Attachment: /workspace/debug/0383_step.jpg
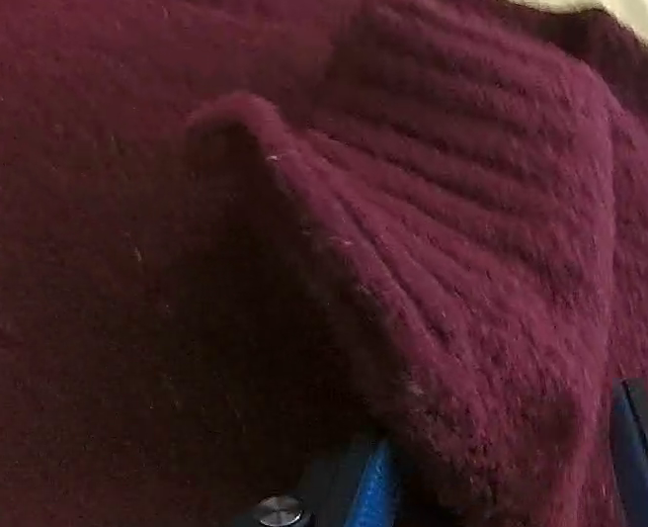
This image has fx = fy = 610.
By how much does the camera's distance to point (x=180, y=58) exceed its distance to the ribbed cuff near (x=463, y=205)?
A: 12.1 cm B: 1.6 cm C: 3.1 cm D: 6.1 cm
D
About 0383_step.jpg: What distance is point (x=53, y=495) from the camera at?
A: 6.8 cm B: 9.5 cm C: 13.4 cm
C
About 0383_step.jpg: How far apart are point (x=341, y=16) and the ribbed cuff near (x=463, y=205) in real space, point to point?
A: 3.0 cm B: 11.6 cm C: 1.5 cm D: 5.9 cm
B
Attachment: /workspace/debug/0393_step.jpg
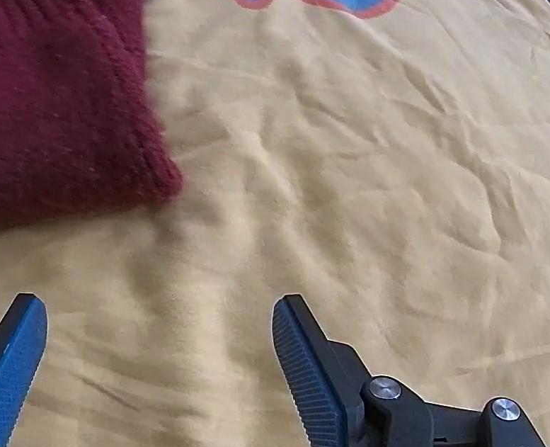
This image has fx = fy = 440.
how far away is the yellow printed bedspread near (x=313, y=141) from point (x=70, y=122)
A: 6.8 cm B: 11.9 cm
B
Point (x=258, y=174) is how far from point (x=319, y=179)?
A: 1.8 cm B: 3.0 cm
B
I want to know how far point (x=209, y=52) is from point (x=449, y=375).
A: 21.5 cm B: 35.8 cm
A
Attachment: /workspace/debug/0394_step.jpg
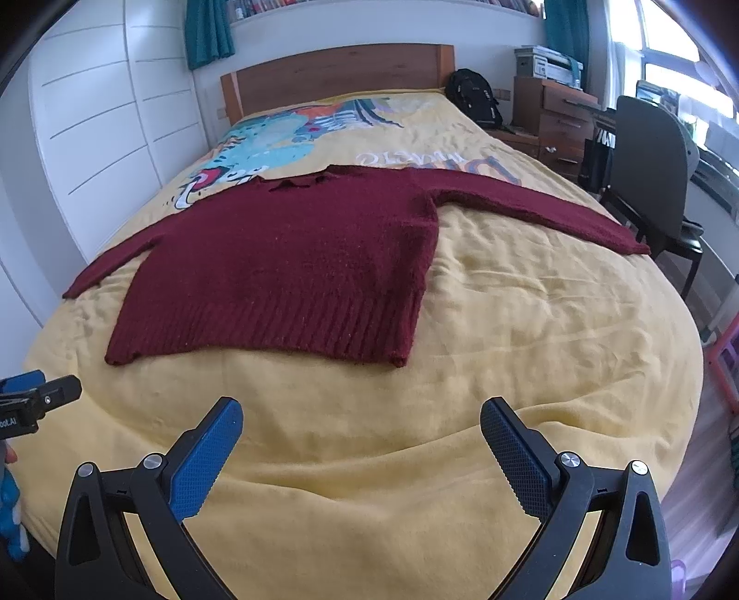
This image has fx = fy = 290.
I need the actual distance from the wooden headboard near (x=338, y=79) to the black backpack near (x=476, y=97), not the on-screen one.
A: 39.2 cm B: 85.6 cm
B
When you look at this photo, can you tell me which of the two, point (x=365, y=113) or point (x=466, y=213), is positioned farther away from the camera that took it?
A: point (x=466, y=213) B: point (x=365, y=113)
B
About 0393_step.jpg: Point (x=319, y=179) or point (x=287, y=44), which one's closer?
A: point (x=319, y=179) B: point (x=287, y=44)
A
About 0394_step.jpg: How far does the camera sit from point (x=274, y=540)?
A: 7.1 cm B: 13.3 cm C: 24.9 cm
B
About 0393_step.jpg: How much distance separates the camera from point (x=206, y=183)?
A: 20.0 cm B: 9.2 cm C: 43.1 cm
A
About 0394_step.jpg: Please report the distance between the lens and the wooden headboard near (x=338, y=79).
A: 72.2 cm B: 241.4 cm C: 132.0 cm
C
